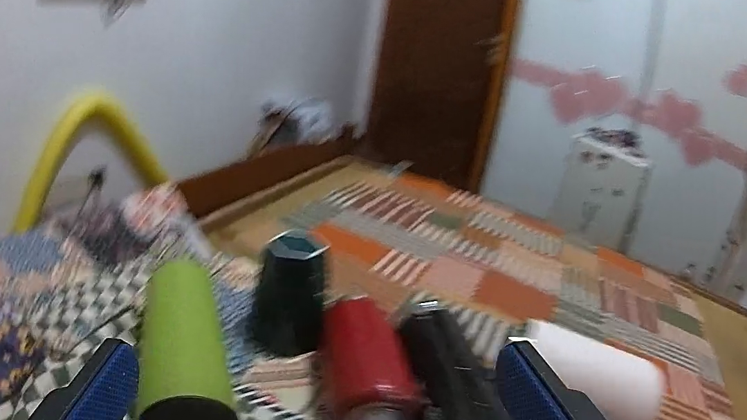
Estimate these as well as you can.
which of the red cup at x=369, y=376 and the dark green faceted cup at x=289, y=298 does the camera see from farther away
the dark green faceted cup

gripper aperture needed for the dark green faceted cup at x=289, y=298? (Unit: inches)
2.4 in

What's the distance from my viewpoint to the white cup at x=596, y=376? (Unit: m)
0.249 m

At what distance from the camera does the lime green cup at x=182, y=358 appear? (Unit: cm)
24.6 cm

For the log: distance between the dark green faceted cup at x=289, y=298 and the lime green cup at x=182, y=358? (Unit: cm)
11.8 cm

